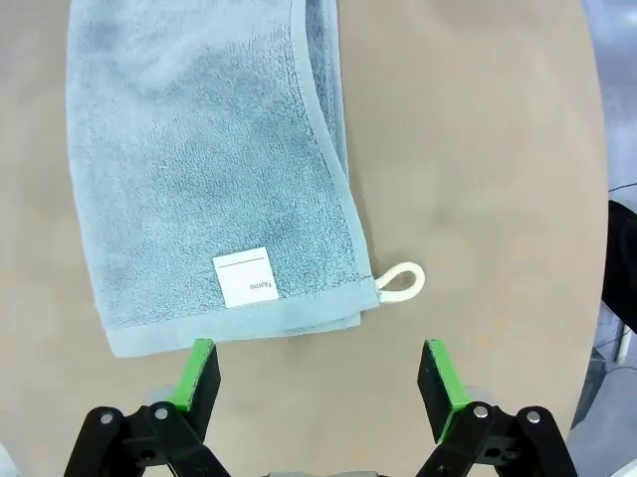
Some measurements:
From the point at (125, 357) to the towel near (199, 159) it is 14.4 cm.
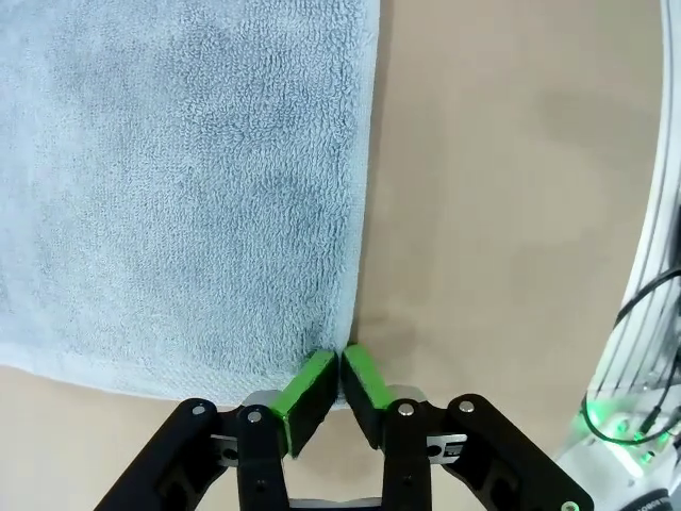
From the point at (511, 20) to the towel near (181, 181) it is 13.3 cm.
